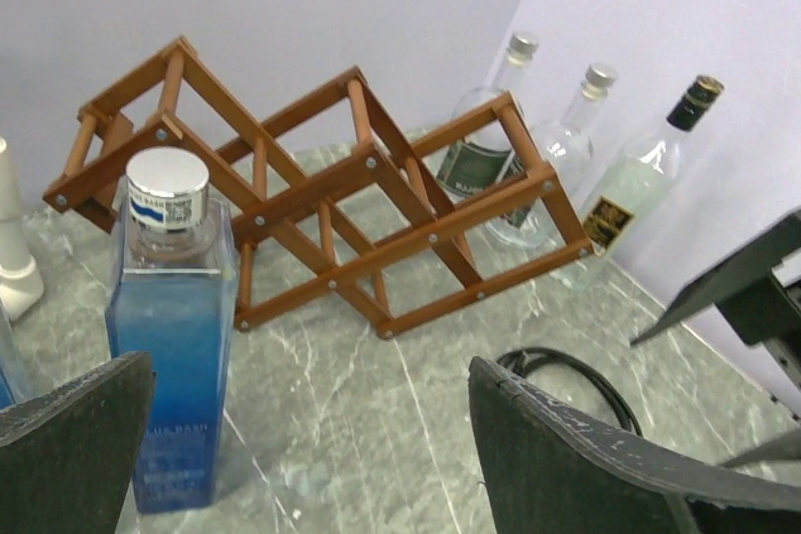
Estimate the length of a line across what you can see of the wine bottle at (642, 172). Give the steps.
True size ≈ 27.9 cm
Edge pixels: (561, 280), (714, 79)
Size in pixels = √((714 - 561)² + (280 - 79)²) = 253 px
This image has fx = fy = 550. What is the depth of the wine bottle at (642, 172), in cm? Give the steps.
Distance = focal length · true size / size in pixels = 550 · 27.9 / 253 = 60.7 cm
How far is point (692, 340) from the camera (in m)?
0.71
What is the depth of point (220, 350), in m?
0.29
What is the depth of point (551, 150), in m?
0.67
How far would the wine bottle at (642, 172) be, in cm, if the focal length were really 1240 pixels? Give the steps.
Distance = focal length · true size / size in pixels = 1240 · 27.9 / 253 = 136.7 cm
